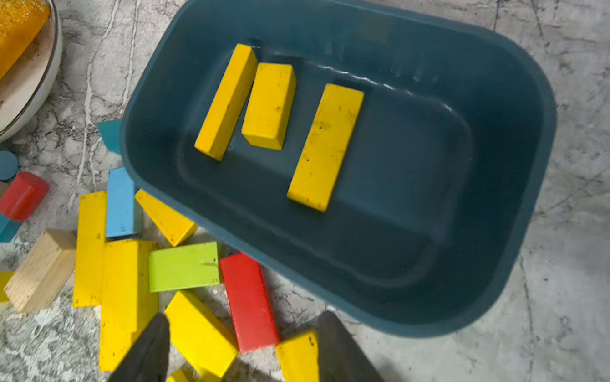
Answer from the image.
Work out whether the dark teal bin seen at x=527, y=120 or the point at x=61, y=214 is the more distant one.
the point at x=61, y=214
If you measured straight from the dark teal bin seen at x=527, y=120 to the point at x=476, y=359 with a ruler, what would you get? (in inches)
5.3 in
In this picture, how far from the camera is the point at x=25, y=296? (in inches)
8.8 in
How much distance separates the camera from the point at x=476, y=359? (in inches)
8.7 in
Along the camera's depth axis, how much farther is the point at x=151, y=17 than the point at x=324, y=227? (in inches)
2.4 in
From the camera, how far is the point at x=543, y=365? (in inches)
8.6 in
